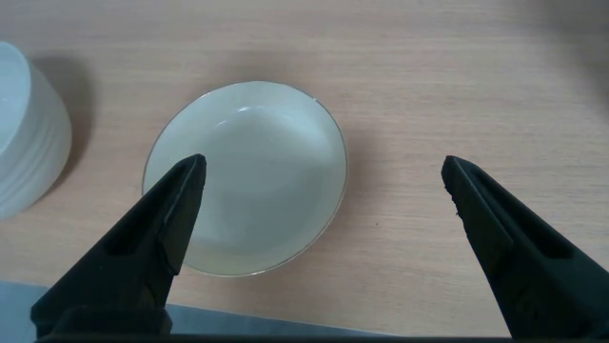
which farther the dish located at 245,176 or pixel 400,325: dish located at 245,176
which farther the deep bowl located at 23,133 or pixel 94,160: pixel 94,160
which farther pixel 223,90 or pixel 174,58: pixel 174,58
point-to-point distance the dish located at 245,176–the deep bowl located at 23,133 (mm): 160
